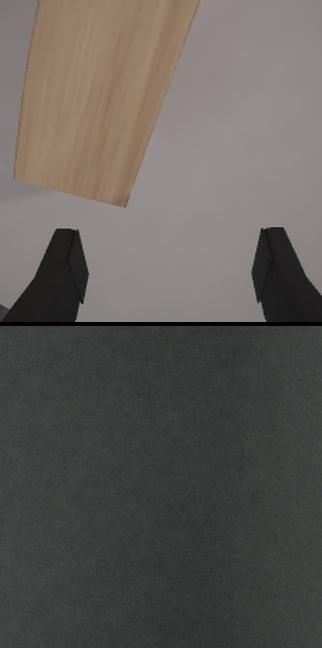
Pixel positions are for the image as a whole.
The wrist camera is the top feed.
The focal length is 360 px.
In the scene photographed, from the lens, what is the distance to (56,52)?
0.112 meters

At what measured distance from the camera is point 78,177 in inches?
5.58

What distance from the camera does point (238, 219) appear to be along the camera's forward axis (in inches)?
8.90

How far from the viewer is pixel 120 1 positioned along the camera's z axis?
10.3 centimetres

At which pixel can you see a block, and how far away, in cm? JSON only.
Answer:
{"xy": [112, 27], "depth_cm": 10.8}

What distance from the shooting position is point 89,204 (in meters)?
0.218

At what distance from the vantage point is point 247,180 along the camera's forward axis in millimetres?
208

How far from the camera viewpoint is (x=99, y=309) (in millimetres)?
289
